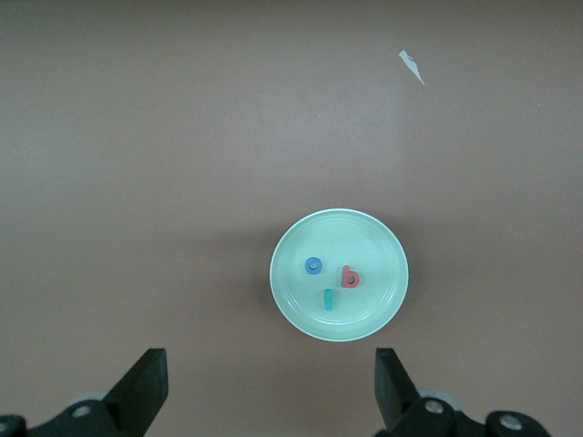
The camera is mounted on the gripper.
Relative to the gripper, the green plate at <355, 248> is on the right.
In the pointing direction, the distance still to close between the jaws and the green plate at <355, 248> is 351 millimeters.
